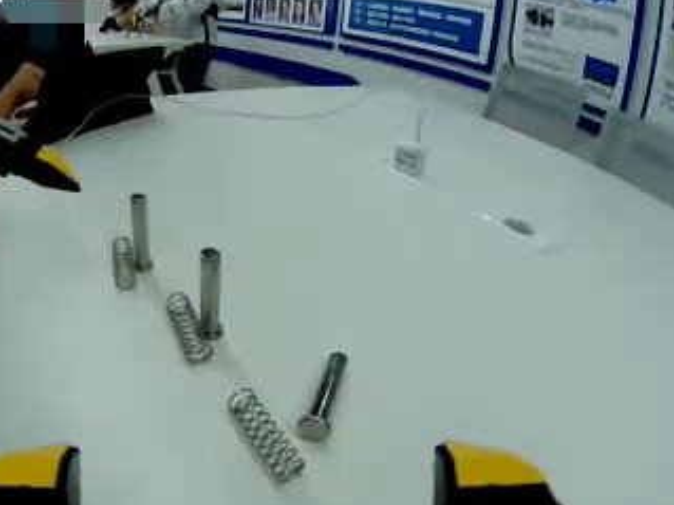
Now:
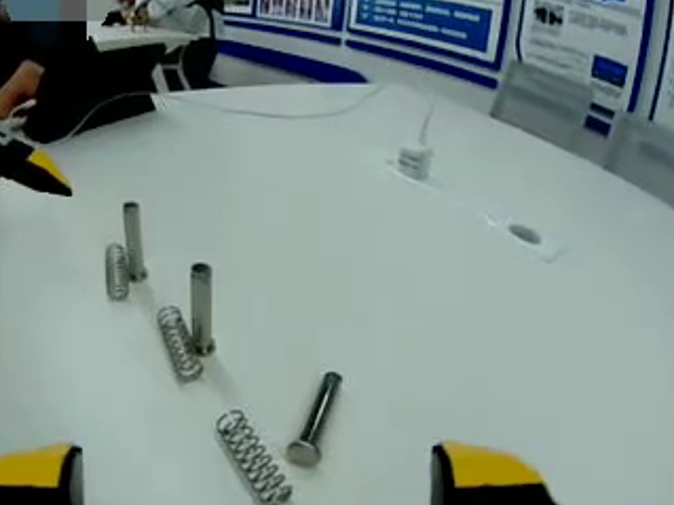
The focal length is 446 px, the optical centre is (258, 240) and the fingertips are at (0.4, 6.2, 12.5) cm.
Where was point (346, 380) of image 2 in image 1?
[351, 360]
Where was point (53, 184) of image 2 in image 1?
[61, 180]
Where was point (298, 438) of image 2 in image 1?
[309, 413]
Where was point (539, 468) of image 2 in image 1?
[542, 467]
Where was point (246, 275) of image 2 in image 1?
[251, 264]
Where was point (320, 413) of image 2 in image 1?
[327, 390]
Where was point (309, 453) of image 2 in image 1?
[320, 427]
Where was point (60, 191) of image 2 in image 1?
[67, 186]
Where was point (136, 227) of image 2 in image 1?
[143, 218]
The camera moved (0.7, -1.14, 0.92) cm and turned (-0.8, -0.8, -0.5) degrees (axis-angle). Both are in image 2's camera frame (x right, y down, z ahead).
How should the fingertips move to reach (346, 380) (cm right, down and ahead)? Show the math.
Same point in image 1: (351, 360)
Lens distortion: too large to triangulate
Depth by eye: about 24.7 cm
Right of the camera: about 5.1 cm
Down from the camera: about 8.1 cm
Offset = (right, down, depth) - fingertips = (5.1, 8.1, 24.7) - (0.4, 6.2, 12.5) = (4.7, 1.9, 12.2) cm
Would closing now pinch that exact spot? no
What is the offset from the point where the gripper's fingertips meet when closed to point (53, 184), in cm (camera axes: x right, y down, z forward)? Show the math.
Same point in image 1: (61, 180)
Lens distortion: large, but it mostly cancels out here
With the camera's turn undone = (61, 180) rotated by (0.8, 0.8, 0.5) degrees = (69, 172)
Disparity in x = 69 - 53 = 16 px
Pixels from centre = 69 - 258 = -189 px
Depth = (focal length * move right - pixels from centre * move ahead) / disparity = (446 * 0.7 - (-189) * 0.92) / 16 = (312.2 - (-173.88)) / 16 = 486.08 / 16 = 30.4 cm
Right of the camera: about -15.1 cm
Down from the camera: about -4.1 cm
Offset = (right, down, depth) - fingertips = (-15.1, -4.1, 30.4) - (0.4, 6.2, 12.5) = (-15.5, -10.3, 17.9) cm
Would closing now pinch that exact spot? no
